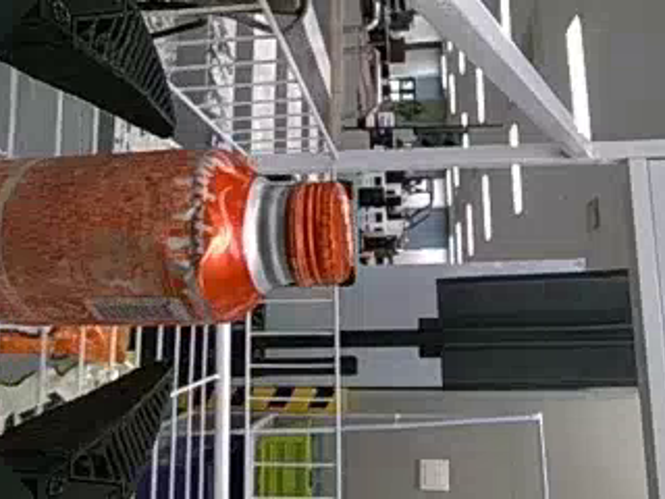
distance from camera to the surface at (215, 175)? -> Approximately 150 millimeters
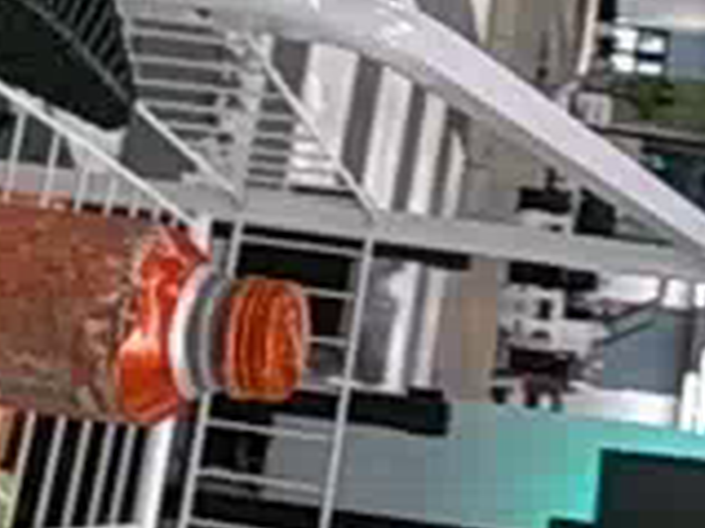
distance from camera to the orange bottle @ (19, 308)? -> Approximately 297 millimeters
